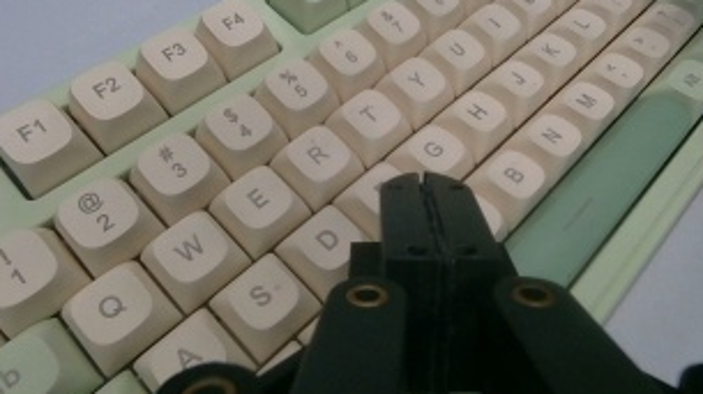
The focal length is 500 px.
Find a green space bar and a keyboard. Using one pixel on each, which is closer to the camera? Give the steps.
Green space bar: at (554, 245), depth ≈ 12.1 cm
Keyboard: at (526, 54), depth ≈ 15.5 cm
Compare the depths: 12.1 < 15.5
Closer to the camera: green space bar
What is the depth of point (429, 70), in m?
0.145
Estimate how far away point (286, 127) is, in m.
0.131
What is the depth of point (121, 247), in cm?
10.9
